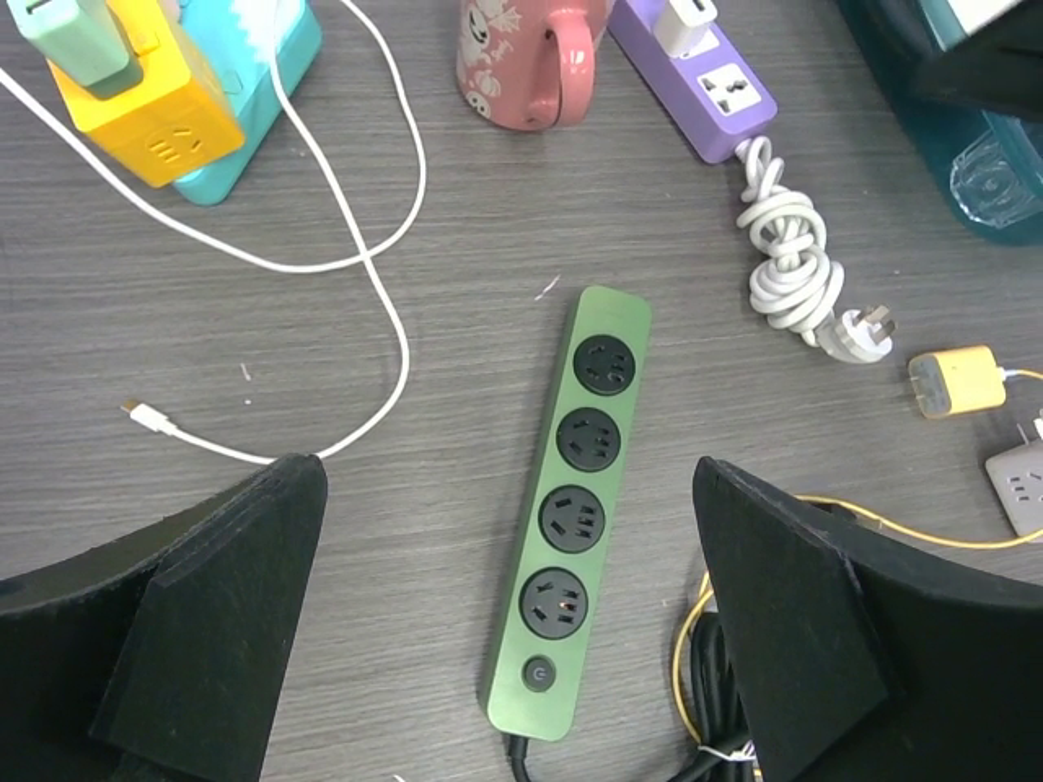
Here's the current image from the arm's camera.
Prompt: Measure longest side of the socket seen at (533, 667).
(A) 25 cm (B) 13 cm
Response: A

Prompt: Please work out how wide the socket seen at (533, 667) is.
(A) 7 cm (B) 5 cm
Response: B

Prompt: The socket seen at (533, 667) is how far from the camera?
(A) 16 cm (B) 32 cm
Response: B

Prompt: Let me know the depth of the plug seen at (682, 25).
(A) 18 cm (B) 40 cm
Response: B

Prompt: how far is the socket seen at (533, 667) from the yellow cube charger seen at (957, 382) in real life
(A) 50 cm (B) 32 cm
Response: B

